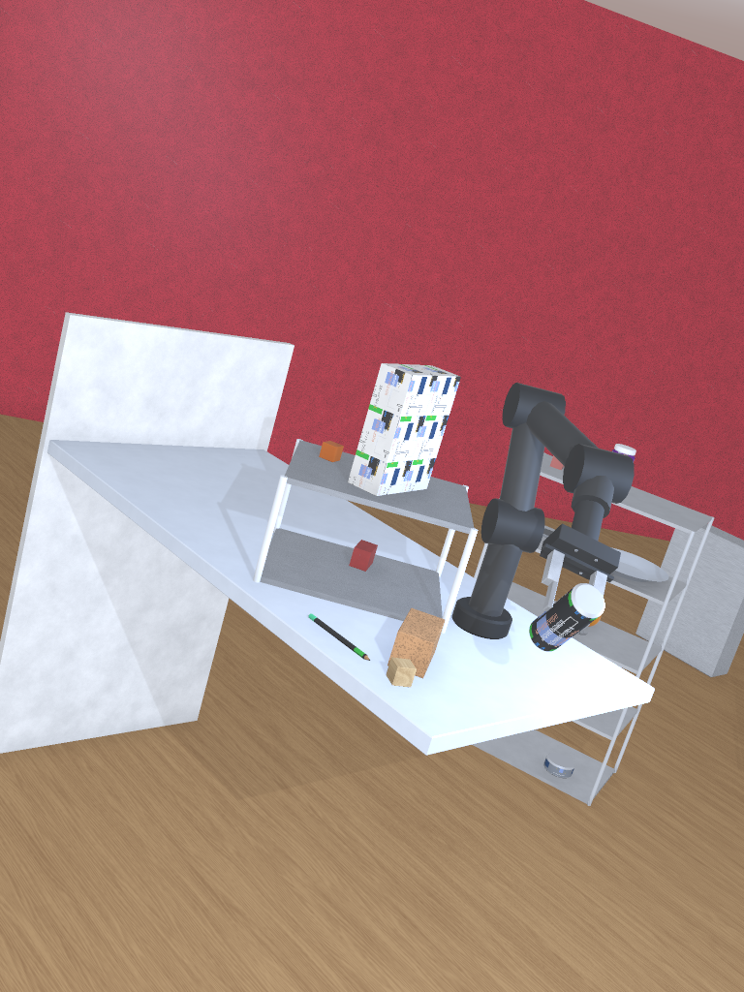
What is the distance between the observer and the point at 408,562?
212.3 cm

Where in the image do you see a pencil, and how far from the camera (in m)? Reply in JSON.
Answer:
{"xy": [338, 636], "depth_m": 1.671}

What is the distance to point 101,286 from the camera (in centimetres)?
486.4

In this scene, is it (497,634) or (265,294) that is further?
(265,294)

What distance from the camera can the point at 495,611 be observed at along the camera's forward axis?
1.860 m

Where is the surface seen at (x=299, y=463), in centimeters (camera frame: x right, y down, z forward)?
(-12.5, -5.6, 186.3)

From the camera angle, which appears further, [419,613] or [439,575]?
[439,575]

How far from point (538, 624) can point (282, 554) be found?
1.827 feet

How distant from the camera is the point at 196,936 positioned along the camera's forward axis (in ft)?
6.813

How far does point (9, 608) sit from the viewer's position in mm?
2340

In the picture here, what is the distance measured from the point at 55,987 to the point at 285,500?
0.947 m

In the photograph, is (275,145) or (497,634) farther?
(275,145)

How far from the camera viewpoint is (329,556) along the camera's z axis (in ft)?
6.552

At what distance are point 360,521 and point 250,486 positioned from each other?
9.84 inches

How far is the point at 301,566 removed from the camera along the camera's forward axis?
1.908 meters

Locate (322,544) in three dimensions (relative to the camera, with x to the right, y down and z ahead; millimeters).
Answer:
(-95, 93, 2047)

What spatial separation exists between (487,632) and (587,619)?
1.248 feet

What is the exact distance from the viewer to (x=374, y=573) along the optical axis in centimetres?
197.9

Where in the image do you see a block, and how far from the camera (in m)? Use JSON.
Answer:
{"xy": [331, 451], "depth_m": 1.929}
